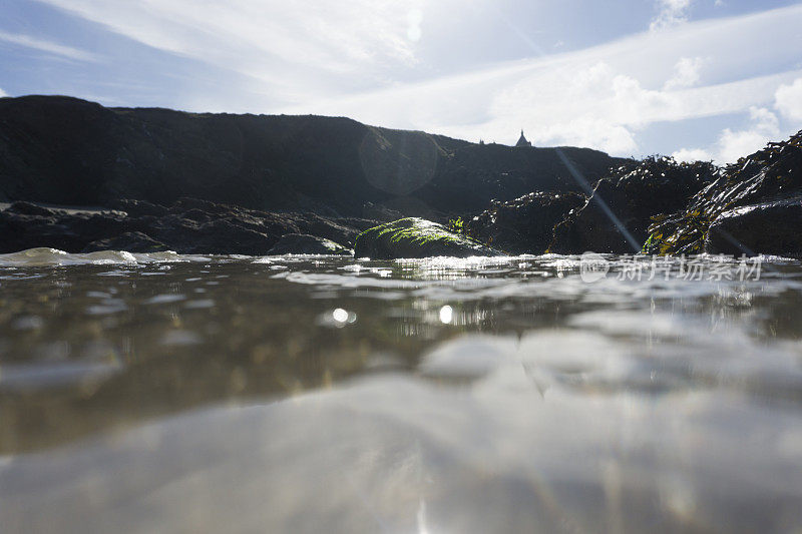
Operator: For my depth test, please say which of the wet rock near (x=631, y=205) and the green algae covered rock near (x=416, y=241) is the farther object.
Robot: My answer is the wet rock.
Operator: how long the green algae covered rock near (x=416, y=241) in real life
Robot: It comes to about 0.90 metres.
Operator: How long do you think the wet rock near (x=631, y=205) is?
Robot: Approximately 1.33 metres.
